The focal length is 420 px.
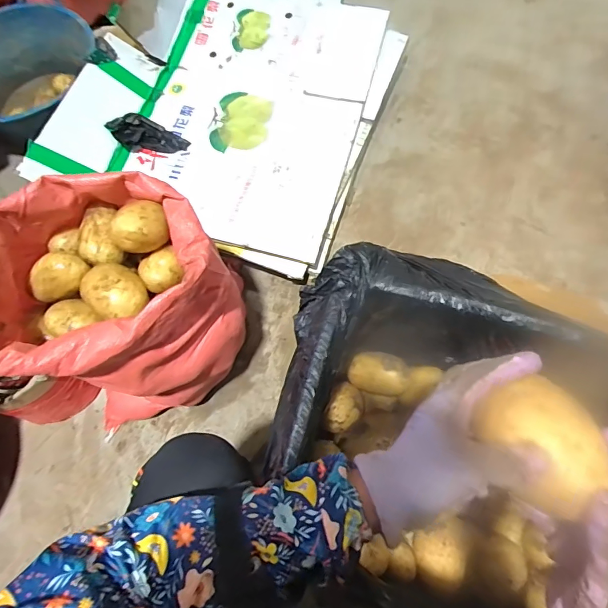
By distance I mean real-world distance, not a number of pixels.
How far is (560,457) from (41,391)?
770mm

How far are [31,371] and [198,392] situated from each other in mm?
294

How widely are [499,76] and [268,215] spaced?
74.9 cm

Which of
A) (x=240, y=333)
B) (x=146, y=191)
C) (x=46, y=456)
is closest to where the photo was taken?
(x=146, y=191)

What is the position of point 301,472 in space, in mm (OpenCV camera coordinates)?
(-2, 130, 326)

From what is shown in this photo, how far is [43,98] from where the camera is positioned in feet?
3.551

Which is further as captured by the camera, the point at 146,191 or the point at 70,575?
the point at 146,191

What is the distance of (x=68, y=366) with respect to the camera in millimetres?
521

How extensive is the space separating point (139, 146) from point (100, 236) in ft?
1.327

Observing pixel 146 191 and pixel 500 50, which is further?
pixel 500 50

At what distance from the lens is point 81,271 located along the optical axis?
584 mm

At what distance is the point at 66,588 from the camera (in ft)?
0.873

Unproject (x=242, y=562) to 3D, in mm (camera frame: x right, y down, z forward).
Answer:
(-43, 179, 293)

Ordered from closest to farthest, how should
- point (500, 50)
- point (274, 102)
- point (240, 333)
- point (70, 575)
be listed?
point (70, 575), point (240, 333), point (274, 102), point (500, 50)

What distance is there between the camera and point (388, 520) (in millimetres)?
288

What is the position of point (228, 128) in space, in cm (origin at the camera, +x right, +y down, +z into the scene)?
(-17.3, -39.9, 96.6)

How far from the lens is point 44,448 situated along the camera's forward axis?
84.2 cm

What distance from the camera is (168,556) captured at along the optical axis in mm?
293

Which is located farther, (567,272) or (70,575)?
(567,272)

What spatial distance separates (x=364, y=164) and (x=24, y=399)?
850mm

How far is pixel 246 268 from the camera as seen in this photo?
923 millimetres

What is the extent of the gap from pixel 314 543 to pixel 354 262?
12.65 inches

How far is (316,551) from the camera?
11.41 inches
